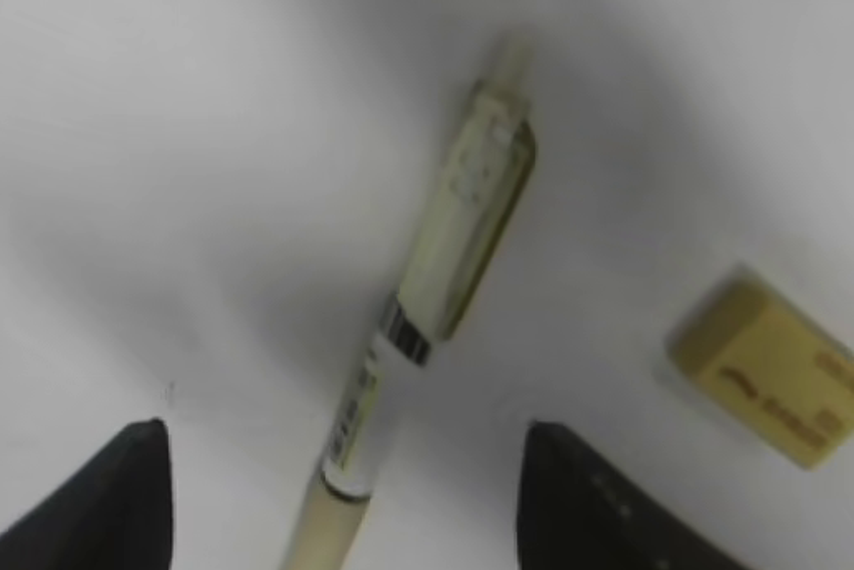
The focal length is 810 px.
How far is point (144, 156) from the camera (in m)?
0.15
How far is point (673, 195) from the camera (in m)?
0.15
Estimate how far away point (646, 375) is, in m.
0.17
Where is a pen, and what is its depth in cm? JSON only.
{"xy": [417, 337], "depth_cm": 15.7}
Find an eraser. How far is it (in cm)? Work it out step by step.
Pixel: (767, 389)
Edges: (735, 418), (814, 322)
Size in pixels = sqrt((814 - 735)^2 + (418 - 322)^2) = 124 px
True size ≈ 2.3 cm
Depth = focal length * true size / size in pixels = 810 * 2.3 / 124 = 15.0 cm
